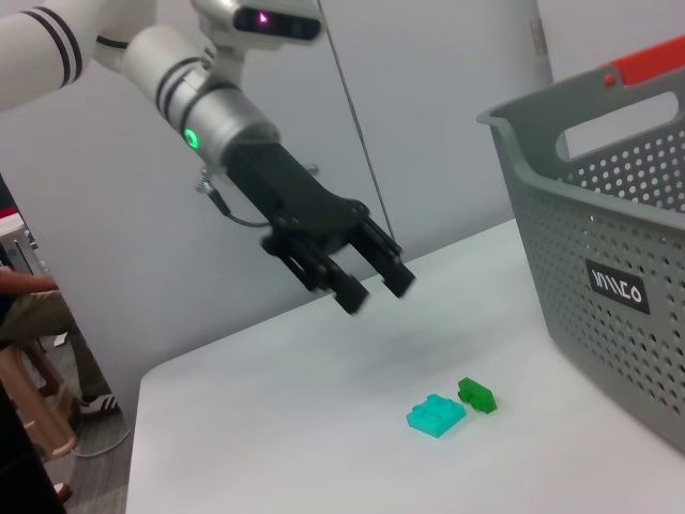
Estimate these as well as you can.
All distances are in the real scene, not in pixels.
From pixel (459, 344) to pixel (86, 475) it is 82.5 in.
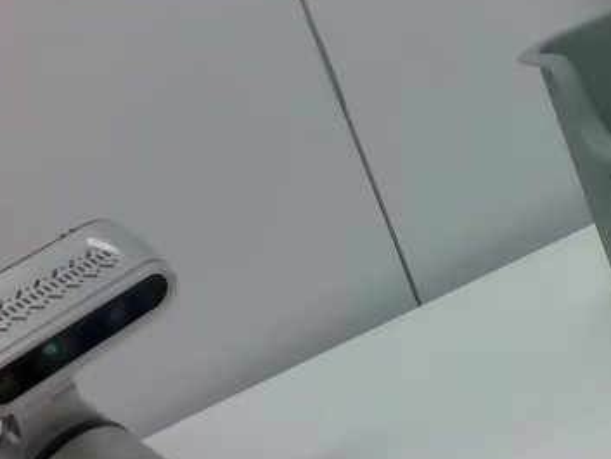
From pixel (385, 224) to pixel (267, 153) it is 4.4 in.
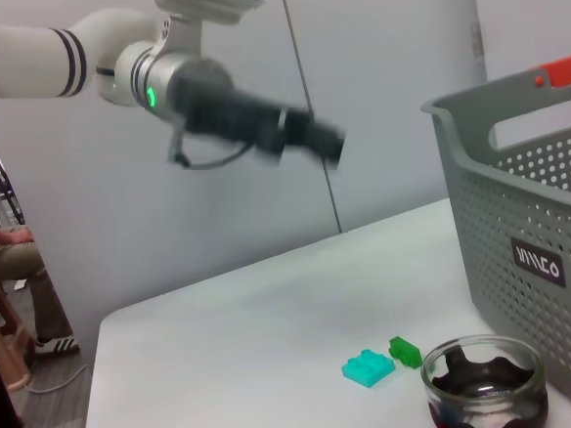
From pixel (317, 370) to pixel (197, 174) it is 15.4 in.
